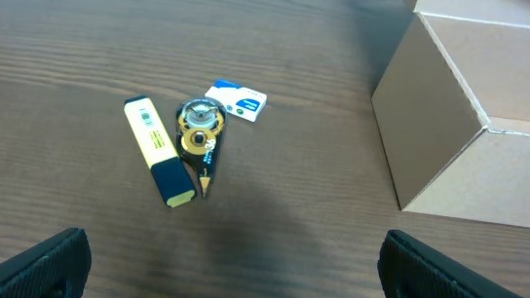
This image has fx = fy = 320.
lateral correction for the cardboard box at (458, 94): right
tool-frame up/down offset to the cardboard box: up 7mm
lateral correction for the yellow highlighter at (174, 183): left
the yellow highlighter forward distance from tips along the tool axis: 125mm
